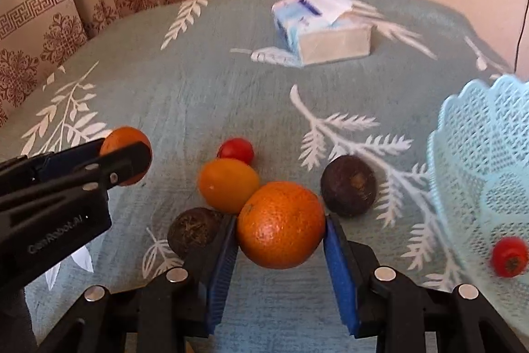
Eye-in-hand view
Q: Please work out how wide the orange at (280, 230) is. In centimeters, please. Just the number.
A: 3.4
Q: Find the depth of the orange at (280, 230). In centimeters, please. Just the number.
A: 10.4
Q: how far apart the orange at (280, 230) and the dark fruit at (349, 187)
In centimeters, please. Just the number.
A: 8.3
